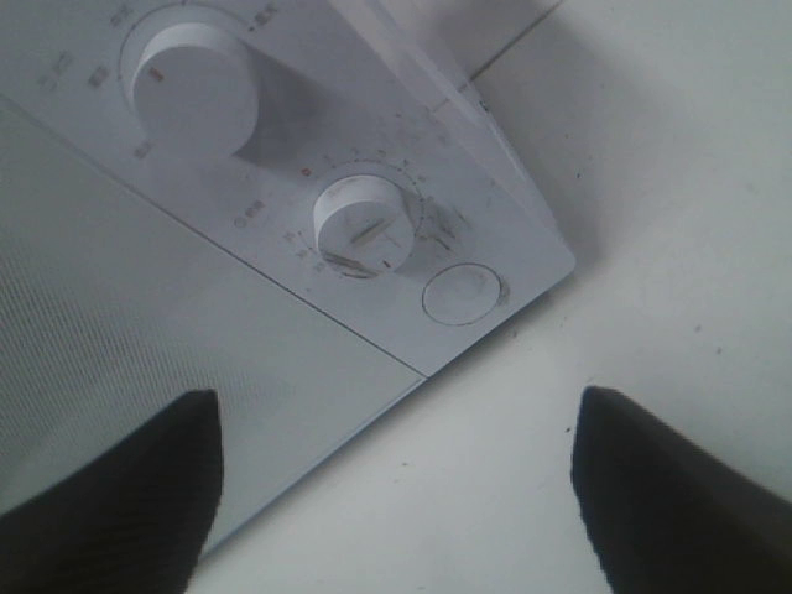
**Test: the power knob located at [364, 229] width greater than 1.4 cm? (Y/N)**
Y.

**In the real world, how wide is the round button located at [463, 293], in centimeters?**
3.5 cm.

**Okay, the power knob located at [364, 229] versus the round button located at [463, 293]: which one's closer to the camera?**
The power knob.

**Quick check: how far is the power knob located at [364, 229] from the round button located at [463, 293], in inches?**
2.7 in.

